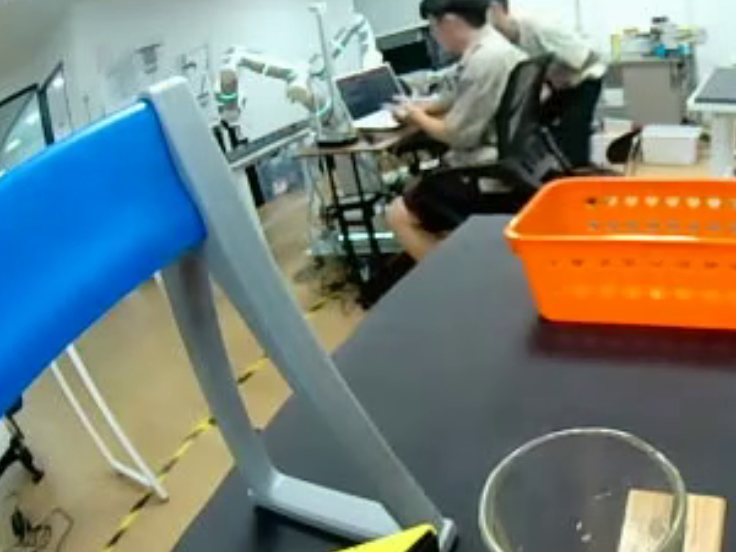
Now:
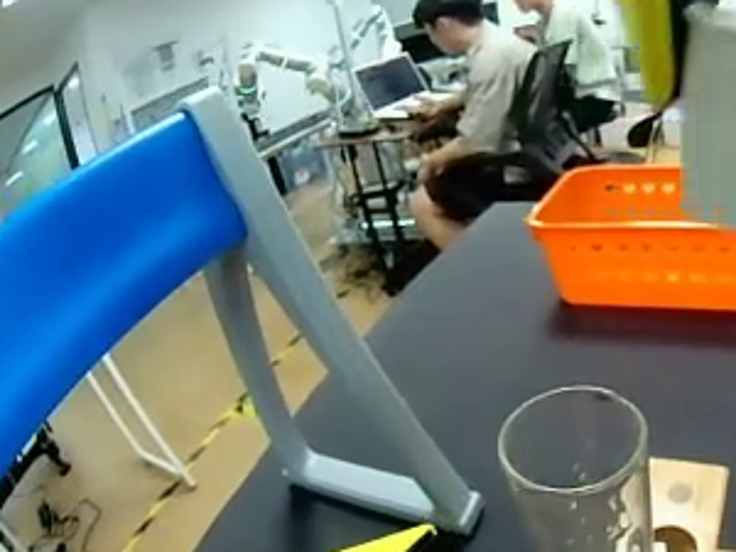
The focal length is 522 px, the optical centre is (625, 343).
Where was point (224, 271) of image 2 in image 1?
[184, 277]
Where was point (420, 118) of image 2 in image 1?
[399, 130]
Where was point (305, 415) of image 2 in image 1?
[270, 435]
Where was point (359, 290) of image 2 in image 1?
[334, 303]
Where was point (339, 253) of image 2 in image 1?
[315, 265]
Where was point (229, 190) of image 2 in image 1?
[188, 187]
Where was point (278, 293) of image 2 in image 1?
[239, 304]
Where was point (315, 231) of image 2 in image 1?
[292, 242]
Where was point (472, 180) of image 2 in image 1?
[449, 191]
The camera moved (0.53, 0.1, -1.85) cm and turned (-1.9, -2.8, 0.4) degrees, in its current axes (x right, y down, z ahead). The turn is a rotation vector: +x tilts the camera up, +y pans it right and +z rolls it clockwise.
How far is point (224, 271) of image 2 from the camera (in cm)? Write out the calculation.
Match in image 1: (184, 277)
Lens distortion: too large to triangulate
Depth by eye: about 20.7 cm
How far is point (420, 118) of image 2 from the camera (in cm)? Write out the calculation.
Match in image 1: (399, 130)
Lens distortion: too large to triangulate
Depth by eye: about 171.9 cm
